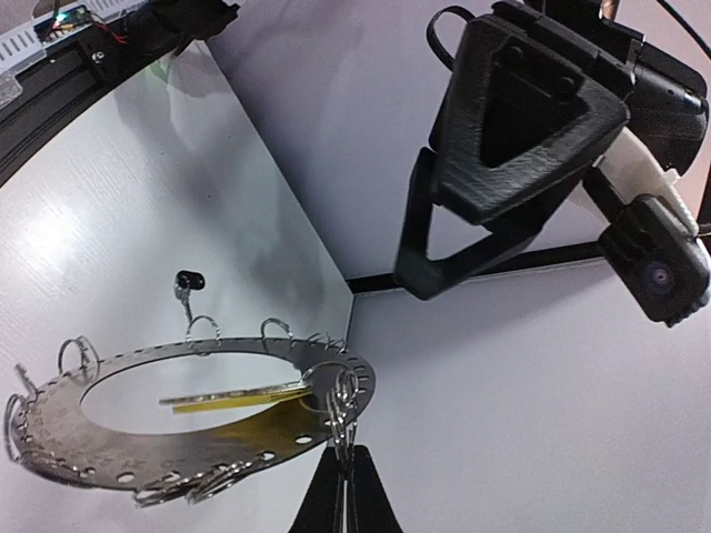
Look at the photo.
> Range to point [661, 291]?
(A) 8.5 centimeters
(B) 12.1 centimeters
B
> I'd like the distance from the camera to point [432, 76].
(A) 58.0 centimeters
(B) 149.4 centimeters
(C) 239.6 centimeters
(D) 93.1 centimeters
A
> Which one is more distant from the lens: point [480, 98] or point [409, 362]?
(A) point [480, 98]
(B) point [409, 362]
B
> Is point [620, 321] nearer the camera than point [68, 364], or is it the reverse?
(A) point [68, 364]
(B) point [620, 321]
A
